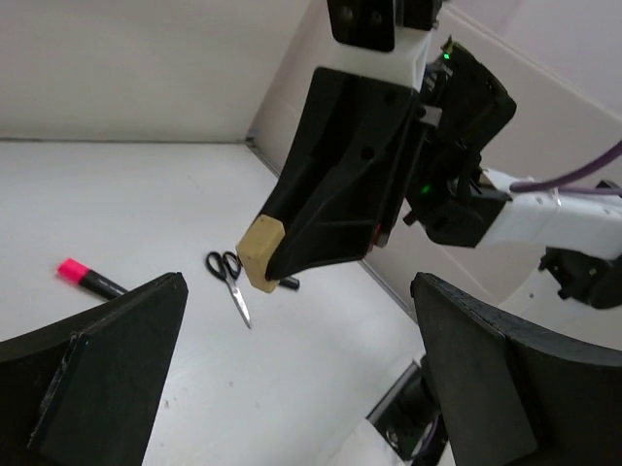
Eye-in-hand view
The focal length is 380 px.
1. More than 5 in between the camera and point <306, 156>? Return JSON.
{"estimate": true}
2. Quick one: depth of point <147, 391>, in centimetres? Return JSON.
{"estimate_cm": 12}
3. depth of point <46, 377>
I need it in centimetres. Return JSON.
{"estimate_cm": 7}
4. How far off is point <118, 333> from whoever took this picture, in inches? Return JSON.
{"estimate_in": 4}
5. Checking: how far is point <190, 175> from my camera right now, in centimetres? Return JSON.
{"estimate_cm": 82}
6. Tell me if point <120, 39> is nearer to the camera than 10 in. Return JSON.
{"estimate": false}
